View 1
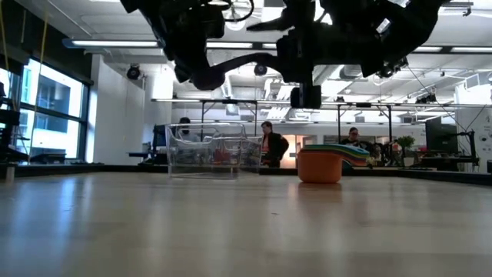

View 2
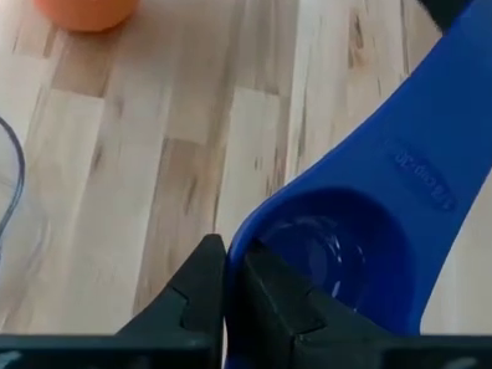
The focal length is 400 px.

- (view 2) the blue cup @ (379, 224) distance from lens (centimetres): 11.4
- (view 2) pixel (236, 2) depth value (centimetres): 31.8
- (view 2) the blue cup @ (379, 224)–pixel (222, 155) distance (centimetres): 17.8
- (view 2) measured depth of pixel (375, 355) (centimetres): 4.0
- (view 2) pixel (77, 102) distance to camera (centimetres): 26.2
